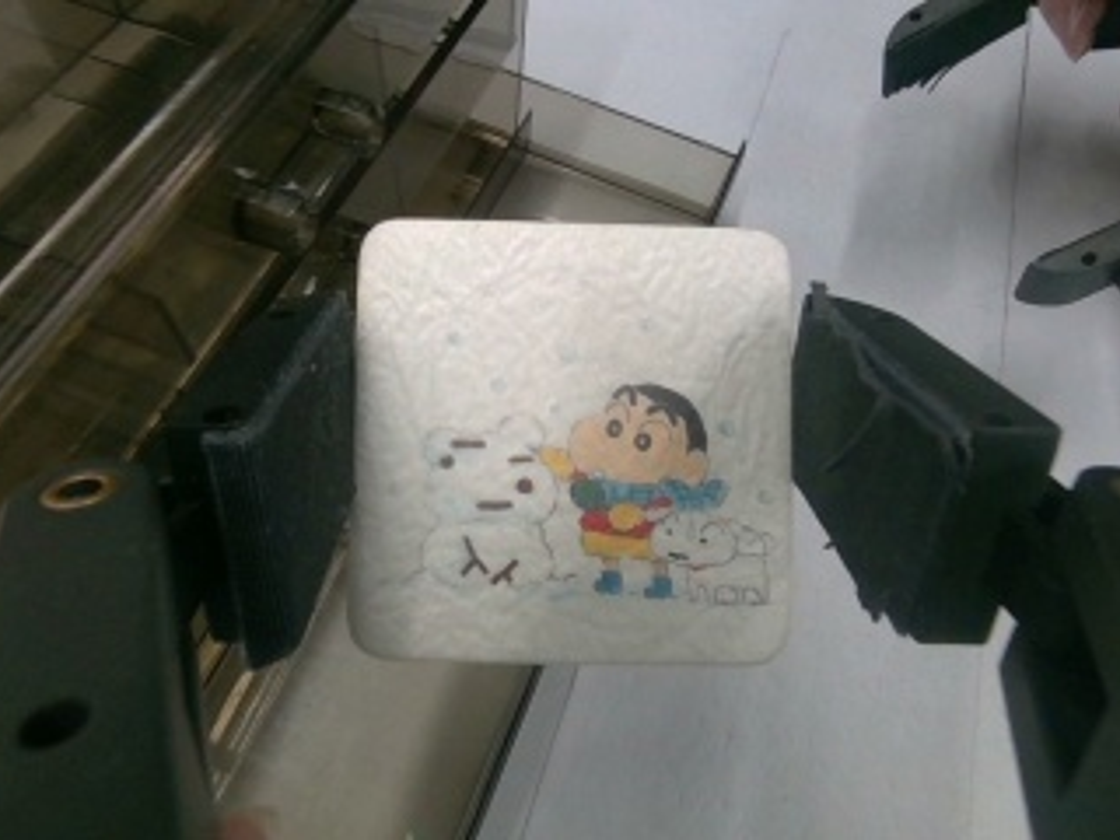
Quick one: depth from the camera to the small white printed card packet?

89 mm

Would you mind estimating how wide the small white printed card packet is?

52 mm

